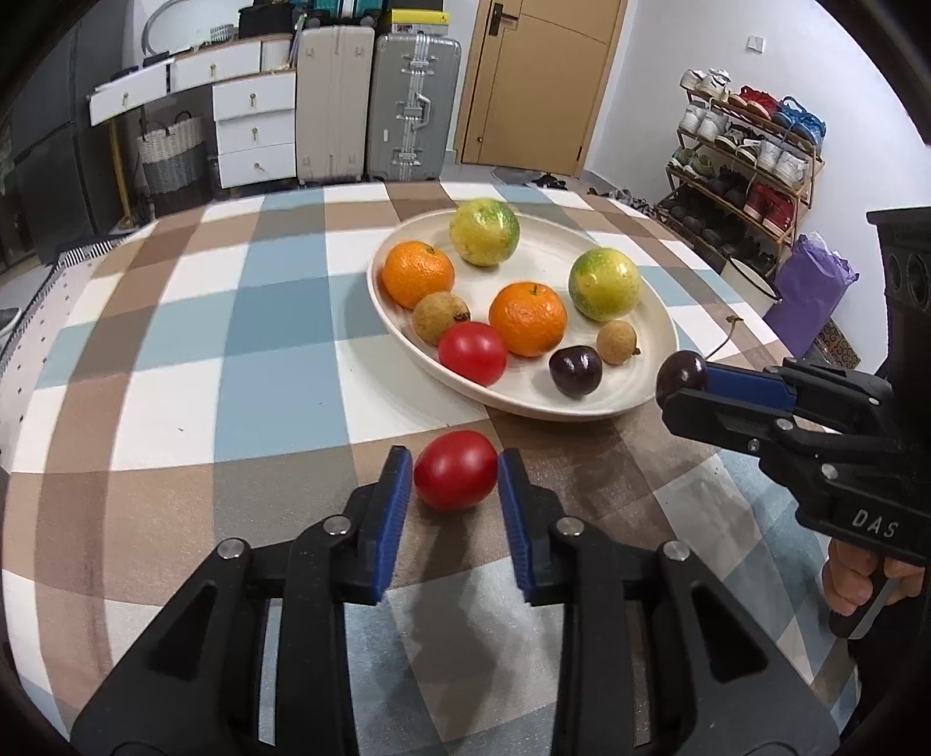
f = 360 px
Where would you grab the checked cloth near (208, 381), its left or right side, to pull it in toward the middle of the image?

right

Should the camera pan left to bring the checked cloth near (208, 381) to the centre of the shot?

yes

